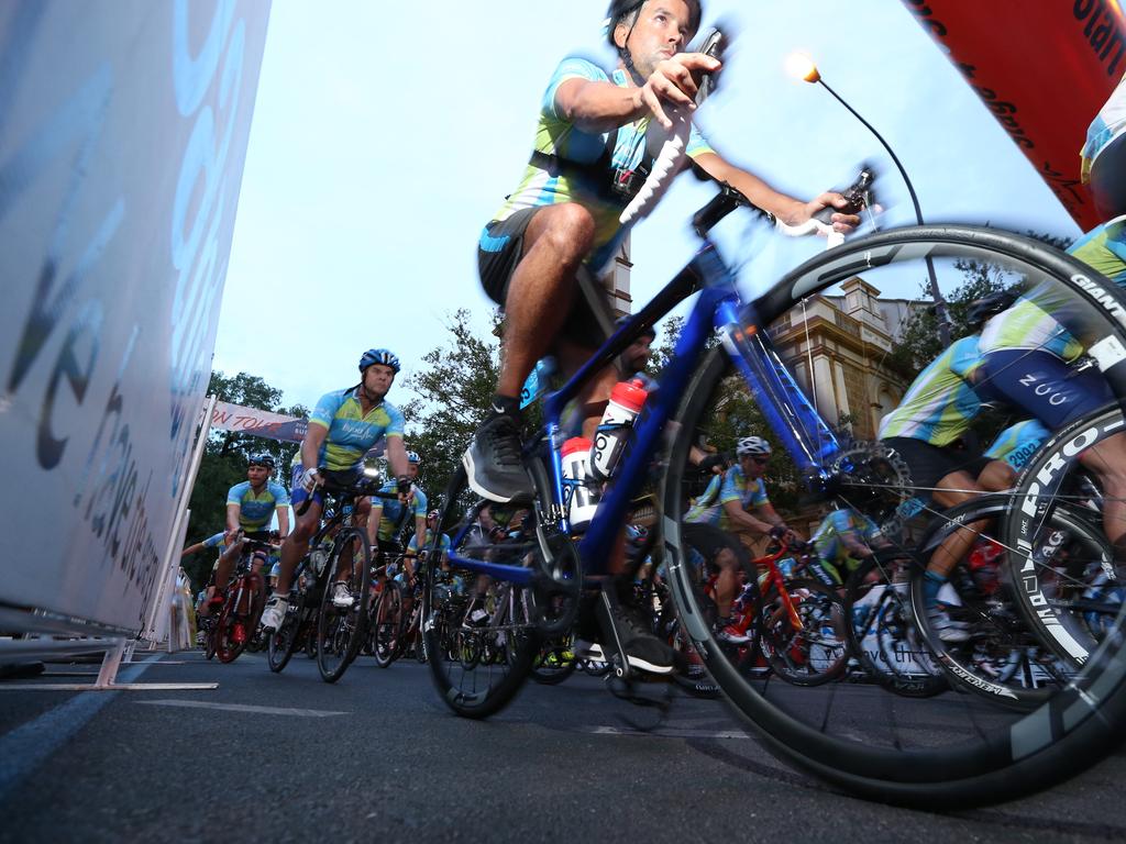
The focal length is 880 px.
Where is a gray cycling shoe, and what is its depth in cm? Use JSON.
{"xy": [498, 462], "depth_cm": 211.6}
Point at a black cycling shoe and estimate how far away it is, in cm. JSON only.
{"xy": [633, 639], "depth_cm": 167.7}
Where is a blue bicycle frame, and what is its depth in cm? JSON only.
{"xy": [668, 396], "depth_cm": 168.0}
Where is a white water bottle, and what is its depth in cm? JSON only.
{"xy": [616, 426], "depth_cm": 180.7}
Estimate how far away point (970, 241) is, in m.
1.210
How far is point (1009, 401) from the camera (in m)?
1.202
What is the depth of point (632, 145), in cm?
207.5
